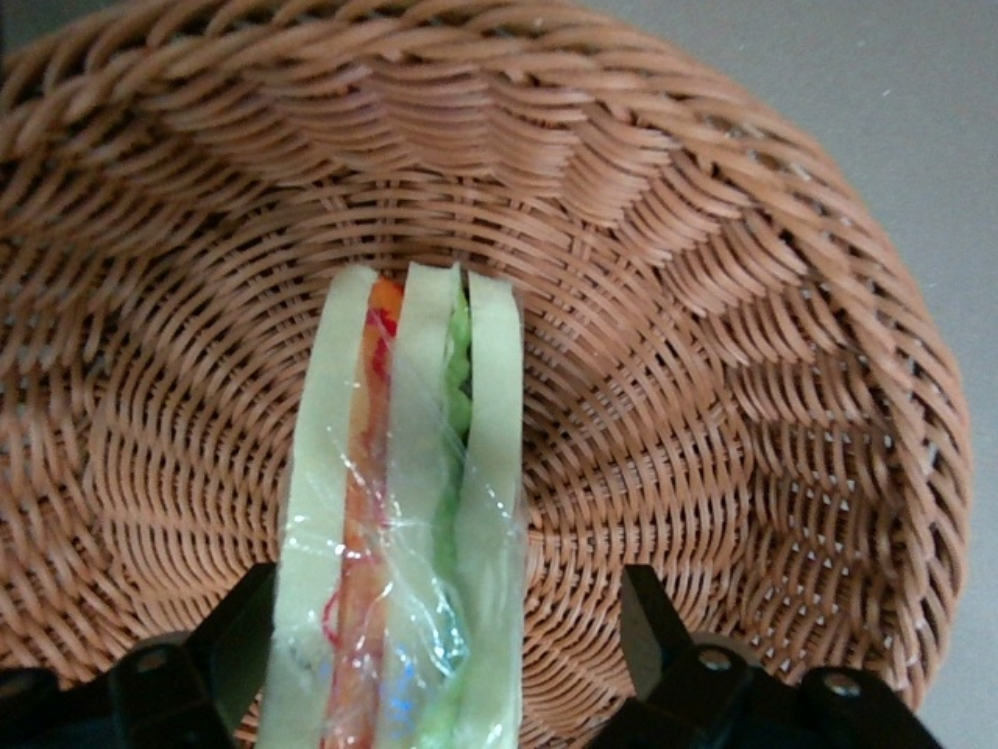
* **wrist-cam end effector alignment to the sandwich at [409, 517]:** left 8mm / up 30mm
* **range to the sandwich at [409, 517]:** 126mm
